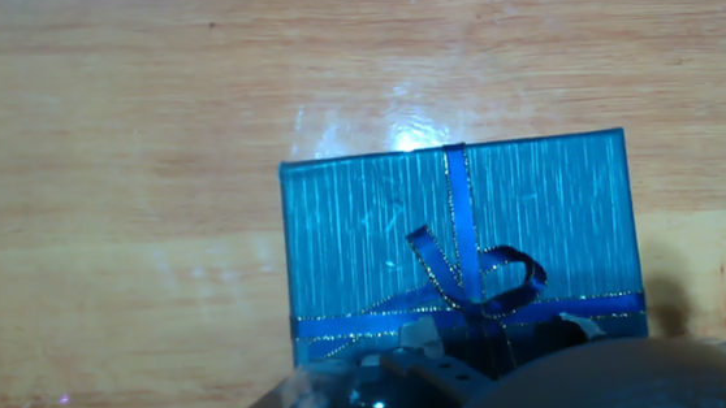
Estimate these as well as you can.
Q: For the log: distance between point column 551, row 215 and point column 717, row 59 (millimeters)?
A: 160 mm
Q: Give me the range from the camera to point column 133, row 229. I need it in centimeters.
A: 34.4 cm
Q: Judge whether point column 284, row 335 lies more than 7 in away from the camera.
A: yes
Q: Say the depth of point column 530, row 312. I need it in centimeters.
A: 24.3 cm
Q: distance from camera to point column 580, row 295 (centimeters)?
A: 24.2 cm
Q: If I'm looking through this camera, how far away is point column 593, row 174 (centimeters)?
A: 24.4 cm
